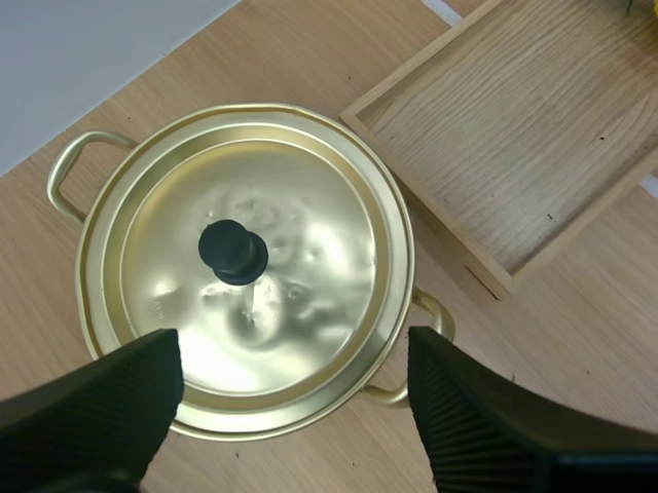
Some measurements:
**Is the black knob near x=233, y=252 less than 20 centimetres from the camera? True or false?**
True.

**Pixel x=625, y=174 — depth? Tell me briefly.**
Estimated at 26.4 centimetres.

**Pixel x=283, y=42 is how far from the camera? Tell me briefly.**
Approximately 31.7 centimetres.

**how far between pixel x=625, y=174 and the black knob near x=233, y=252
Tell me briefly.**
Around 25.8 centimetres.

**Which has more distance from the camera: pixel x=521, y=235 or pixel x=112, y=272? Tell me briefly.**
Pixel x=521, y=235.

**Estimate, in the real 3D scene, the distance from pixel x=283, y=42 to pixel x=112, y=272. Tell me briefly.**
Best guess: 22.0 centimetres.

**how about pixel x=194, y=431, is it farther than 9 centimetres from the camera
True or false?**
True.

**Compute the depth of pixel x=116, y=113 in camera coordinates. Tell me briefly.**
31.2 centimetres or so.

